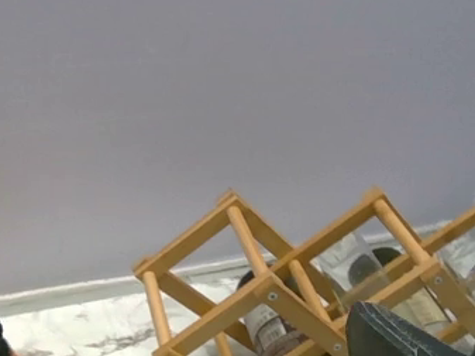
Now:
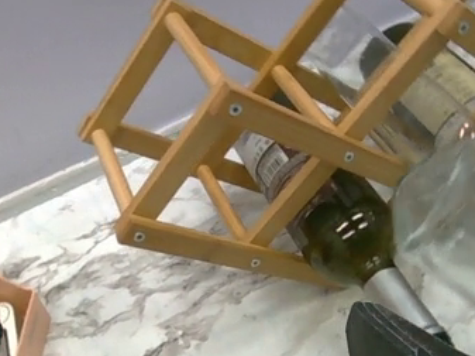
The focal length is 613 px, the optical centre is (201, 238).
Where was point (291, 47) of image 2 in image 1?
[308, 250]
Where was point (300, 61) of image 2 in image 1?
[312, 260]
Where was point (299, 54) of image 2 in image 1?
[312, 256]
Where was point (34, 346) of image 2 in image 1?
out of view
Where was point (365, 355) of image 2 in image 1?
on the gripper
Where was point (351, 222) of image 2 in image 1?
out of view
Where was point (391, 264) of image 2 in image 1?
out of view
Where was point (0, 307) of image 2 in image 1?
out of view
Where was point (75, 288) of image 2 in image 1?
out of view
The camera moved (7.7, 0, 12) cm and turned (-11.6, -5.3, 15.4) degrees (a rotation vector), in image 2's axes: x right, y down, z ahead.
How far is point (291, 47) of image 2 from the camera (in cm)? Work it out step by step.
Same point in image 1: (308, 250)
Lens distortion: small
With the camera's turn undone = (308, 250) rotated by (11.6, 5.3, -15.4) degrees = (352, 87)
Disparity in x = 352 - 291 = 61 px
Pixels from centre = 352 - 201 = 151 px
Depth = (focal length * move right - pixels from centre * move ahead) / disparity = (613 * 7.7 - 151 * 12) / 61 = (4720.1 - 1812) / 61 = 2908.1 / 61 = 47.7 cm
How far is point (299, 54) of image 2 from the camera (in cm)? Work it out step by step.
Same point in image 1: (312, 256)
Lens distortion: small
With the camera's turn undone = (312, 256) rotated by (11.6, 5.3, -15.4) degrees = (358, 92)
Disparity in x = 358 - 299 = 59 px
Pixels from centre = 358 - 201 = 157 px
Depth = (focal length * move right - pixels from centre * move ahead) / disparity = (613 * 7.7 - 157 * 12) / 59 = (4720.1 - 1884) / 59 = 2836.1 / 59 = 48.1 cm
